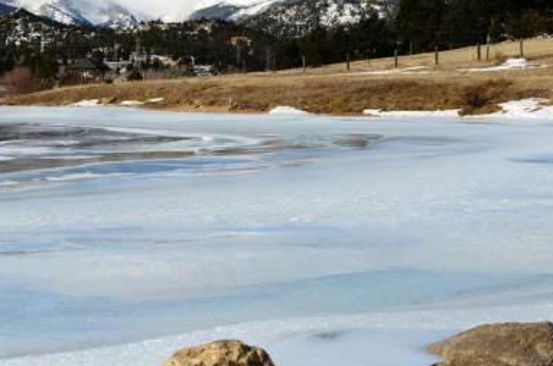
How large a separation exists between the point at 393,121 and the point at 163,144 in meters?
13.4

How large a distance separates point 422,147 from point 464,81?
2462cm

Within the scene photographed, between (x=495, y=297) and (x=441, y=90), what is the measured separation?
125ft

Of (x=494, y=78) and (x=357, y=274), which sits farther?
(x=494, y=78)

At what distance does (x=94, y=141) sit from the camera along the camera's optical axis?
26396mm

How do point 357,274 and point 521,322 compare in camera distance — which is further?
point 357,274

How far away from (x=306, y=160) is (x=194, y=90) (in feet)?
129

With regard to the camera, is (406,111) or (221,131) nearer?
(221,131)

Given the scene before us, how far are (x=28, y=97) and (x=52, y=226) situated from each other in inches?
2564

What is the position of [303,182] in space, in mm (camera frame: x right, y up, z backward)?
(458, 12, -15571)

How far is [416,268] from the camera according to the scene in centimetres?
866

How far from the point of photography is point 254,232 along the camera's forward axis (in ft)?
34.6

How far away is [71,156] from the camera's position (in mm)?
21495

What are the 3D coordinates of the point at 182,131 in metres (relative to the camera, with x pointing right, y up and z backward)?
(-3.11, 1.70, -30.80)

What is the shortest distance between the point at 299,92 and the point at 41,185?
35.6 m

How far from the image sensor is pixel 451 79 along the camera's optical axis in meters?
47.6

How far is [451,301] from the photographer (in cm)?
744

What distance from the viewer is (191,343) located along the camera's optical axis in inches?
242

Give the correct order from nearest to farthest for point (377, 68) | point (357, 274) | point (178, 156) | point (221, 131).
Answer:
point (357, 274) < point (178, 156) < point (221, 131) < point (377, 68)

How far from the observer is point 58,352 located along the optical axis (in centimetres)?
603

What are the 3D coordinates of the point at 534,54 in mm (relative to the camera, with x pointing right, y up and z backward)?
(20050, 10028, -72624)

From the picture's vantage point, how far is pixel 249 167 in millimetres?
18072

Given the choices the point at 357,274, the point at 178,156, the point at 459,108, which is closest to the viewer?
the point at 357,274
